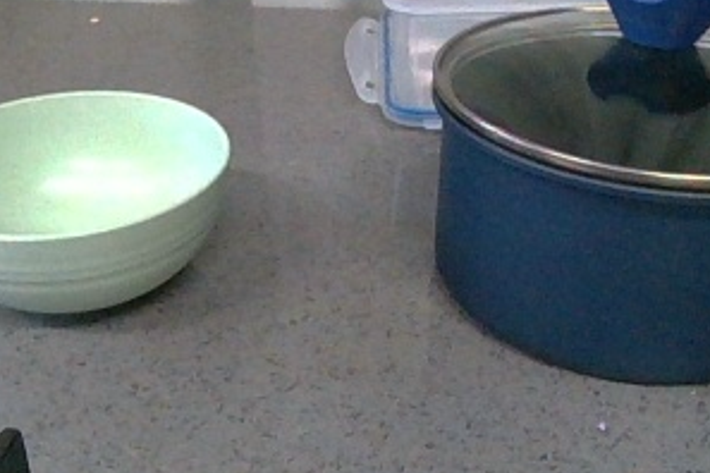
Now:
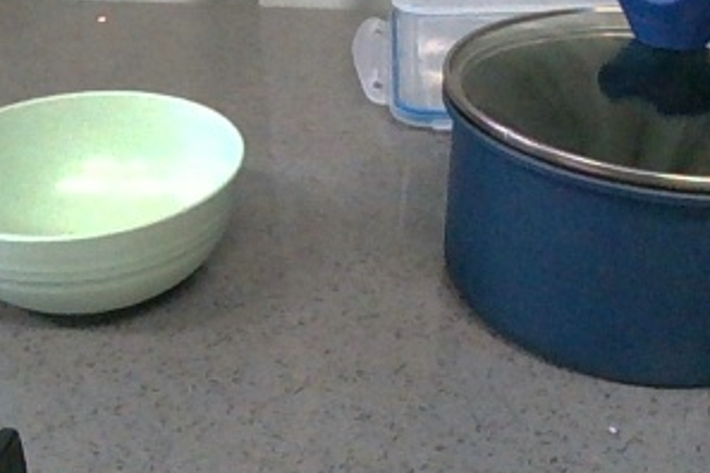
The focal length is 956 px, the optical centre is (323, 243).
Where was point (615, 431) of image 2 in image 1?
[604, 428]
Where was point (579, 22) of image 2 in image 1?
[569, 21]
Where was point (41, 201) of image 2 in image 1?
[29, 201]
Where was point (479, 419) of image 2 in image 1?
[469, 417]
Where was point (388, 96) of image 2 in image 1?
[379, 96]
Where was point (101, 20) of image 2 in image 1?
[93, 21]
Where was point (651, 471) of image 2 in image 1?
[640, 468]
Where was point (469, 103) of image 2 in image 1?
[459, 103]
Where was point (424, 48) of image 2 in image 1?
[415, 48]
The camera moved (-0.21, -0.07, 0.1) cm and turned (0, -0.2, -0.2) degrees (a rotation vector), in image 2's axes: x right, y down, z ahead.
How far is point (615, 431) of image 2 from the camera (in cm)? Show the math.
Same point in image 1: (604, 428)
Lens distortion: small
Without the rotation = (604, 428) rotated by (0, 0.2, 0.2) degrees = (607, 429)
Disparity in x = 607 - 615 = -8 px, too small to triangulate
Depth by eye ~ 32.9 cm
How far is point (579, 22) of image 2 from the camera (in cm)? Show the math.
Same point in image 1: (569, 21)
Lens distortion: small
Without the rotation = (569, 21) rotated by (0, 0.2, 0.2) degrees = (573, 22)
Disparity in x = 573 - 579 = -6 px, too small to triangulate
Depth by eye ~ 42.0 cm
